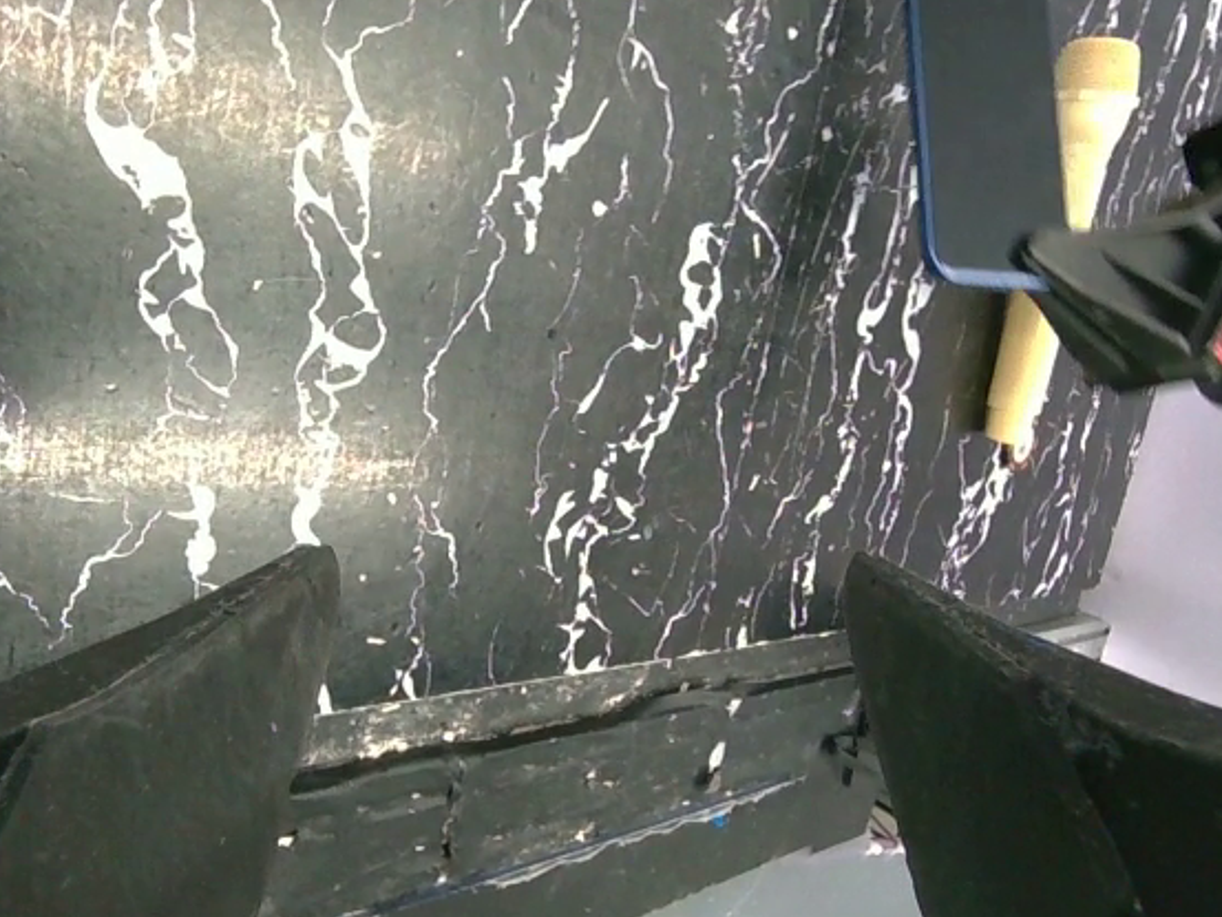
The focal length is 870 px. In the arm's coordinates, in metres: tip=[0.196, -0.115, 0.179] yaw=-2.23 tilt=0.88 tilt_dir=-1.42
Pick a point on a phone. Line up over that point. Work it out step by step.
Phone: at (977, 14)
Where the gripper would land: (259, 412)
Error right in the image ~ 0.291 m
Error up in the image ~ 0.144 m
Image right, in the arm's axes = (cos(yaw), sin(yaw)) = (cos(-2.23), sin(-2.23)) = (-0.612, -0.790)
Image up, in the arm's axes = (-sin(yaw), cos(yaw)) = (0.790, -0.612)
Move = error right * image right + error up * image up = 0.291 * (-0.612, -0.790) + 0.144 * (0.790, -0.612) = (-0.064, -0.318) m
New position = tip + move = (0.196, -0.115) + (-0.064, -0.318) = (0.132, -0.433) m
Length of the move = sqrt((-0.064)**2 + (-0.318)**2) = 0.324 m
Lined up before moving (within 0.02 m)? 0.324 >= 0.02, so no
